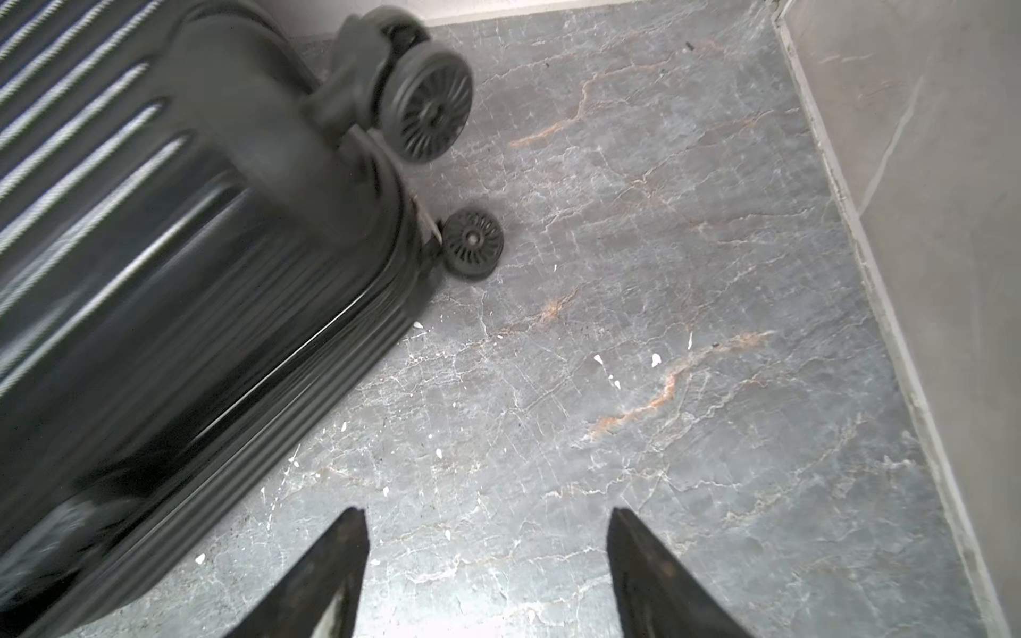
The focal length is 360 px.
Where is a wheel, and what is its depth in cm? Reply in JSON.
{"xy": [473, 233], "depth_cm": 32.6}
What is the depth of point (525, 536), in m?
0.275
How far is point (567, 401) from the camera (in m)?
0.299
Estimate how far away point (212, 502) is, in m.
0.247
